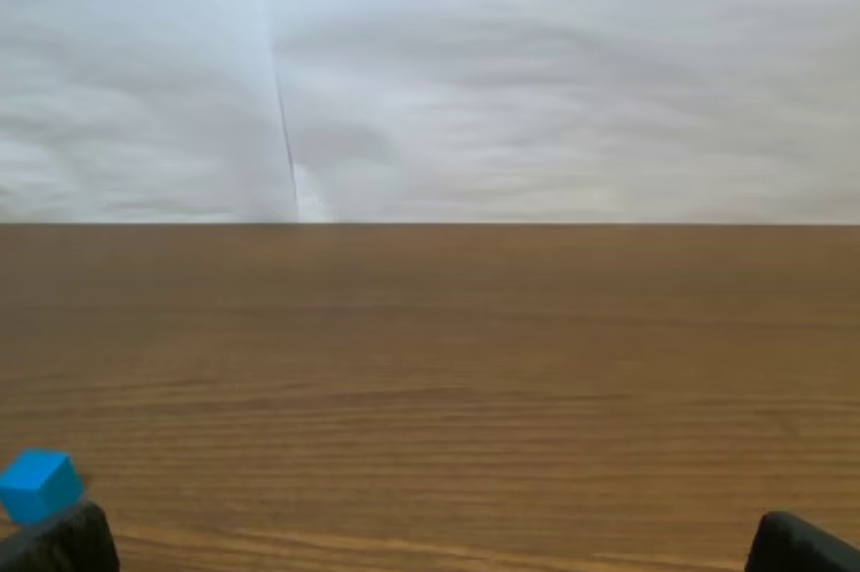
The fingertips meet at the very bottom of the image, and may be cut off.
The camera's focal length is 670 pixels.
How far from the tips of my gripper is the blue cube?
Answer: My estimate: 30.6 centimeters.
